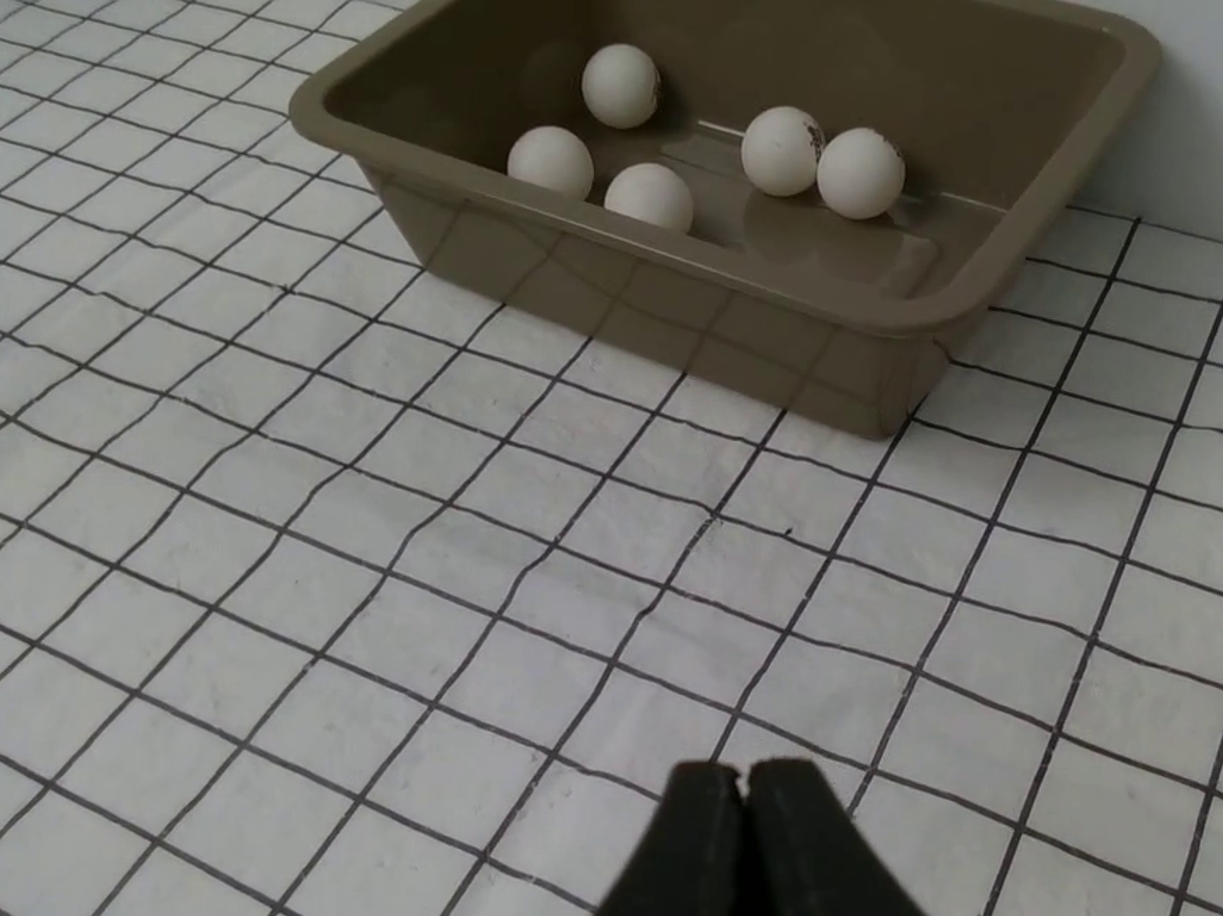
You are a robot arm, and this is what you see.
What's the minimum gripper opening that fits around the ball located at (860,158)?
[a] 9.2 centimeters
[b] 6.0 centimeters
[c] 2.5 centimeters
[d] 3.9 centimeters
d
